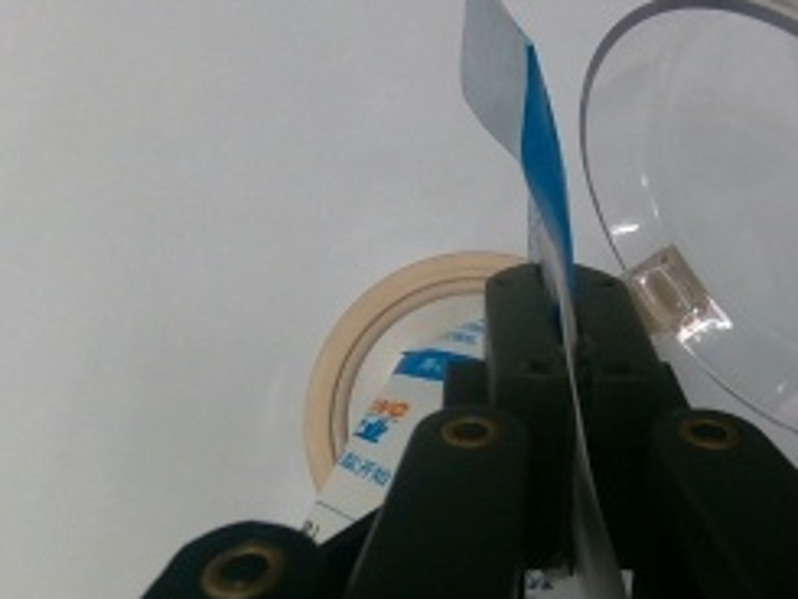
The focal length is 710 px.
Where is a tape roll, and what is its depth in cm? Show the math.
Location: (428, 297)
Opposite edges: (304, 430), (470, 250)
Apparent span = sqrt((470 - 304)**2 + (430 - 250)**2) = 245 px
Real span ~ 5.6 cm
Distance = focal length * real span / apparent span = 710 * 5.6 / 245 = 16.2 cm
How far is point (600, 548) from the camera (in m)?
0.088
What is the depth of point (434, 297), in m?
0.165
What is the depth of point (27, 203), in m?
0.257
